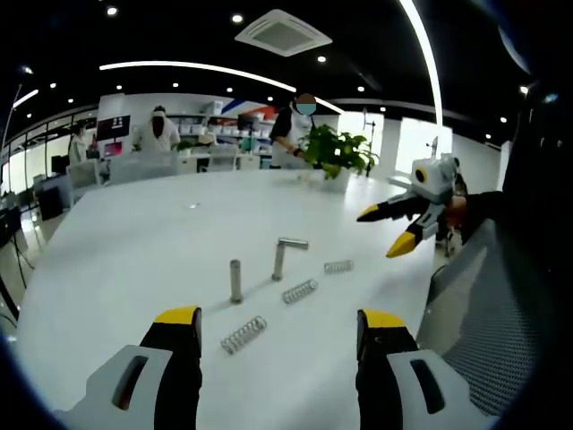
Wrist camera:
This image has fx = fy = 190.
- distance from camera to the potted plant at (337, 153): 80.3 cm
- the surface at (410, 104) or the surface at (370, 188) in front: the surface at (370, 188)
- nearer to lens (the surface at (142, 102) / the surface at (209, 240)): the surface at (209, 240)
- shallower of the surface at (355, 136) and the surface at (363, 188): the surface at (355, 136)
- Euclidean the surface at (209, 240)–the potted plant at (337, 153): 69.6 cm
